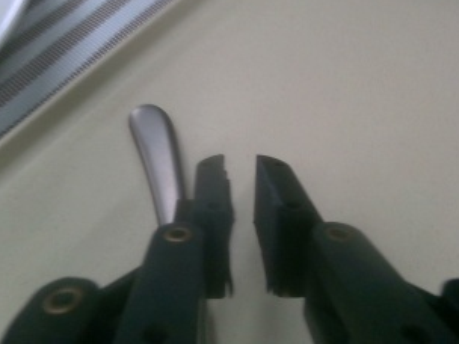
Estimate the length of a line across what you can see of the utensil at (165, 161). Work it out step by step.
Real span ~ 1.6 cm
Endpoints: (143, 168), (179, 157)
Apparent span = sqrt((179 - 143)**2 + (168 - 157)**2) = 38 px
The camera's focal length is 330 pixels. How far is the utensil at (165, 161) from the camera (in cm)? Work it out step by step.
Distance = focal length * real span / apparent span = 330 * 1.6 / 38 = 13.9 cm
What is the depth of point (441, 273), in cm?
12.8
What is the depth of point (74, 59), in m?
0.167
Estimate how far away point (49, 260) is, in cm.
12.7
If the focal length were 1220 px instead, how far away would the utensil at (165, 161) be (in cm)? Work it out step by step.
Distance = focal length * real span / apparent span = 1220 * 1.6 / 38 = 51.4 cm
